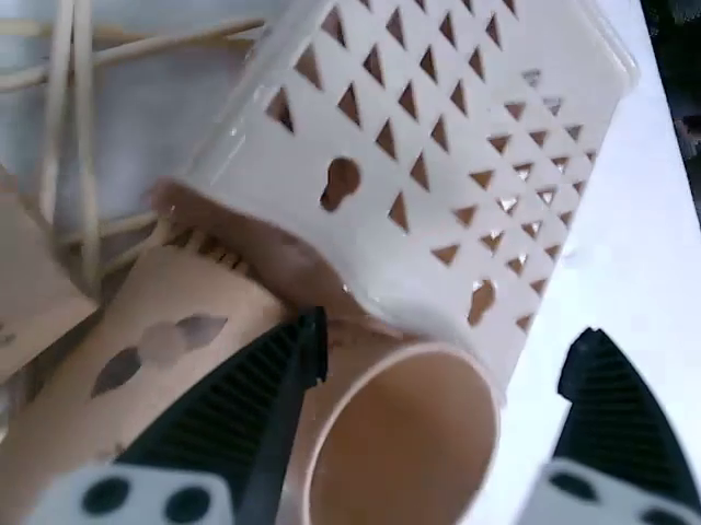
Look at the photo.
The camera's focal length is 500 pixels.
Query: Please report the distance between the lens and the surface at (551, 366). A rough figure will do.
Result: 12 in
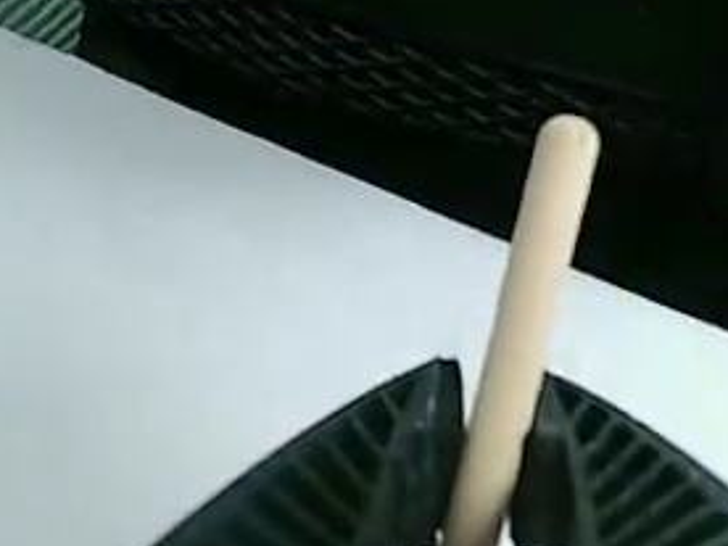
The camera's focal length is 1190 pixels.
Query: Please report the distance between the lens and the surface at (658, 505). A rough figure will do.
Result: 4 in
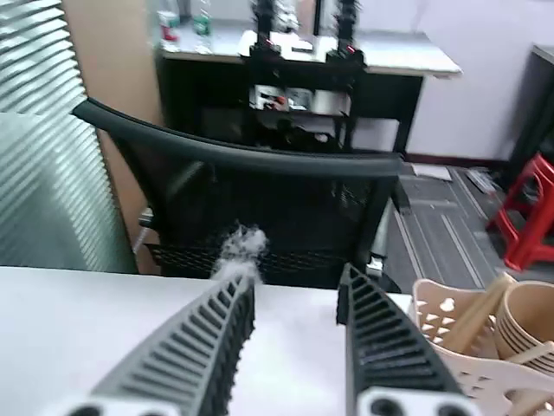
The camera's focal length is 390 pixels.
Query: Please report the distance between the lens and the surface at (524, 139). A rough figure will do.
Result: 75 in
